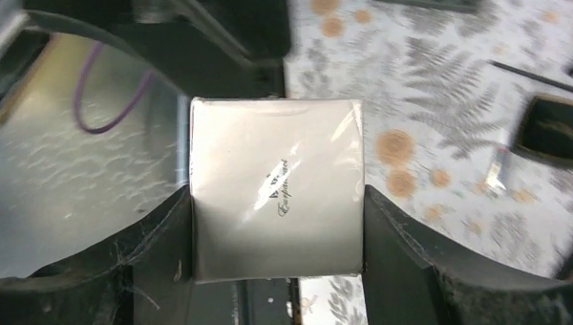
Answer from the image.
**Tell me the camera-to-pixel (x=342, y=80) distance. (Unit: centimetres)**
48.8

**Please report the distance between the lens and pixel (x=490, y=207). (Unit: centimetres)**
41.0

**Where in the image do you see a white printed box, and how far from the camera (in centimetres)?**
(x=277, y=185), 12.9 cm

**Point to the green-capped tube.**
green-capped tube not visible

